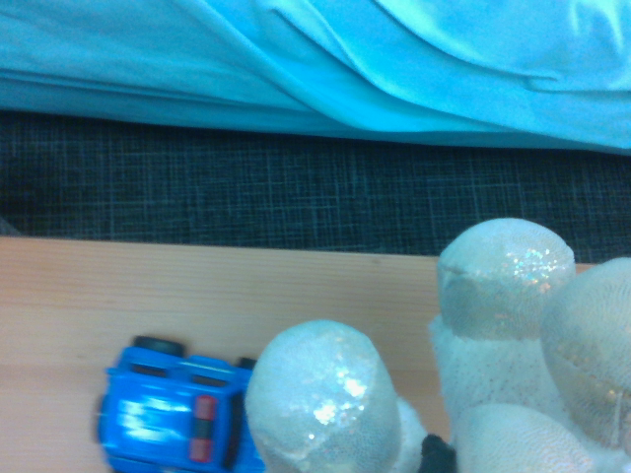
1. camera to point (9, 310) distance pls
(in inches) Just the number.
13.2
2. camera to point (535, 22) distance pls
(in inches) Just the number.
16.5
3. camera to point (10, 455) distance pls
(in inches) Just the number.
12.5
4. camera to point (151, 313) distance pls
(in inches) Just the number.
13.5
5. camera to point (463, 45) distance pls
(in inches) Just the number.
16.9
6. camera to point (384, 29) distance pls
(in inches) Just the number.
16.6
